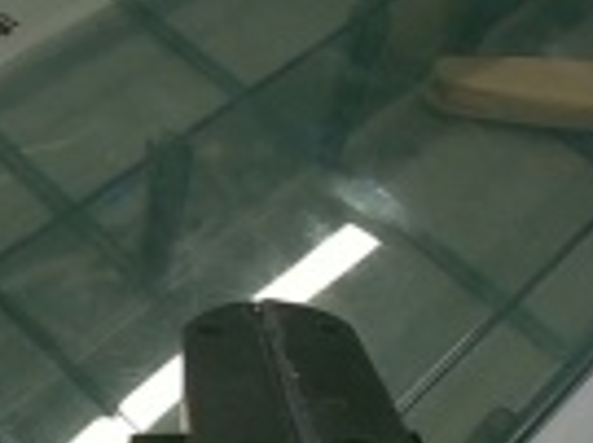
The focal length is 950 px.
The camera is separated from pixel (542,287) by 19.4cm.
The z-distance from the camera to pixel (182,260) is 18.0cm.
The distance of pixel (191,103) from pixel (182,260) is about 4.2cm.
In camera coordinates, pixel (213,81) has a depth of 21.1cm.
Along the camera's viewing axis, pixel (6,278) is 17.0cm out.
